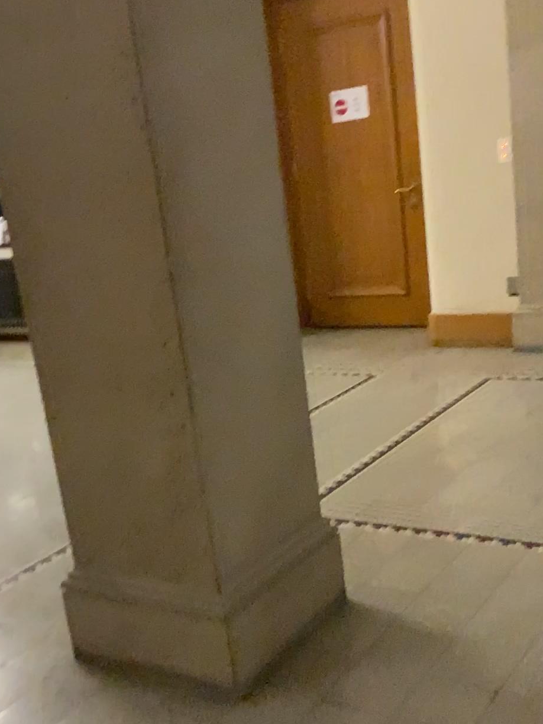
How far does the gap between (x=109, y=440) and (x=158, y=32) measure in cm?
104

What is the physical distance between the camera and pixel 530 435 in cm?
415

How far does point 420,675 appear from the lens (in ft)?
7.96

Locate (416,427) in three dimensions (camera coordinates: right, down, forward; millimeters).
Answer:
(690, 312, 4485)

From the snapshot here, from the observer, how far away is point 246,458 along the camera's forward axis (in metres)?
2.52

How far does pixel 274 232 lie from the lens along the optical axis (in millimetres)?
2604

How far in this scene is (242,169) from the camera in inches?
96.9

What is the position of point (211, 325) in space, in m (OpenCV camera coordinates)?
(-0.15, -0.09, 2.37)

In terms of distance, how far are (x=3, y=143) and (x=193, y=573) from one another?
48.3 inches

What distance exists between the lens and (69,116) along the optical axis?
2.32 metres

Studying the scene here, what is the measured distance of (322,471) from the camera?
4.08 metres

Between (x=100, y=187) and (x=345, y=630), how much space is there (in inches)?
55.8

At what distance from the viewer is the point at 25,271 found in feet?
8.49

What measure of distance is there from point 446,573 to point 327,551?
452 millimetres

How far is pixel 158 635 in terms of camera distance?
2584 mm

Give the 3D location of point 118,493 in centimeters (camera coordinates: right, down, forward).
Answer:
(-42, 36, 257)
